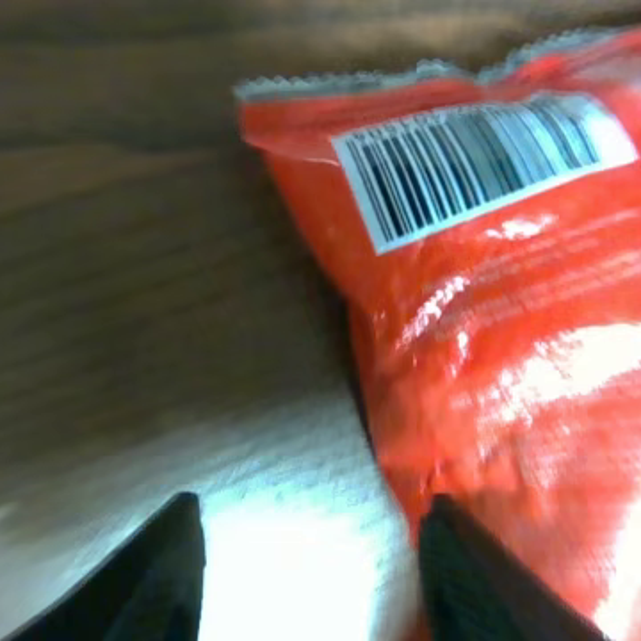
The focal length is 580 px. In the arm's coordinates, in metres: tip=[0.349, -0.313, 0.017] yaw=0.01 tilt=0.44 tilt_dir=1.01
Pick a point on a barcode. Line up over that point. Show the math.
Barcode: at (447, 162)
Spot straight below the gripper: (274, 479)
Gap right in the image ≈ 0.020 m
Gap up in the image ≈ 0.059 m
Image right, in the arm's axes = (cos(yaw), sin(yaw)) = (cos(0.01), sin(0.01)) = (1.000, 0.010)
Image up, in the arm's axes = (-sin(yaw), cos(yaw)) = (-0.010, 1.000)
Move = gap right × image right + gap up × image up = 0.020 × (1.000, 0.010) + 0.059 × (-0.010, 1.000) = (0.019, 0.059) m
Goal = tip + move = (0.349, -0.313) + (0.019, 0.059) = (0.368, -0.254) m
Length of the move = √(0.019² + 0.059²) = 0.062 m
Lined up before moving (within 0.02 m)? 0.062 ≥ 0.02, so no
